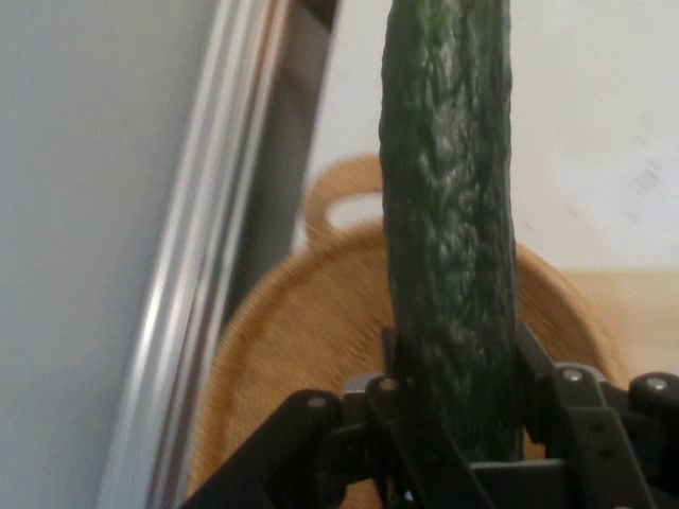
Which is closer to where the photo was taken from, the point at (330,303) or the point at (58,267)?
The point at (330,303)
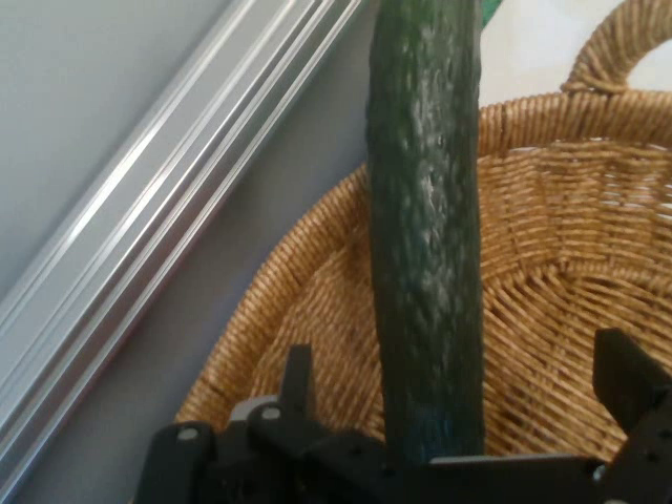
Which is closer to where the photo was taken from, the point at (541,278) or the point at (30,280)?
The point at (541,278)
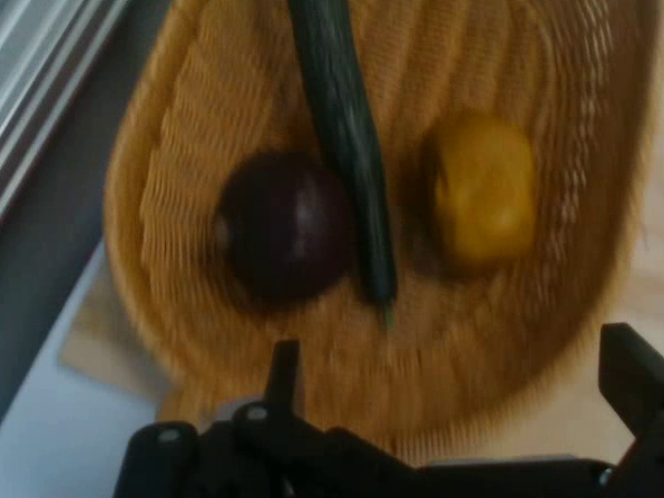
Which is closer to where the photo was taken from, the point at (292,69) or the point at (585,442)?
The point at (585,442)
